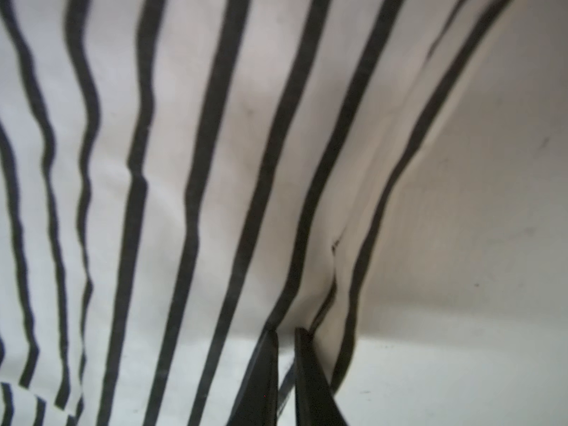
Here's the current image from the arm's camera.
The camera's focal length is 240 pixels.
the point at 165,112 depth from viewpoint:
6 centimetres
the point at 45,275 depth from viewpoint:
9 centimetres
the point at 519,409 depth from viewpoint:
11 centimetres
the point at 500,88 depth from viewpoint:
7 centimetres
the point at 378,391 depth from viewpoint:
11 centimetres
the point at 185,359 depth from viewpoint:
11 centimetres
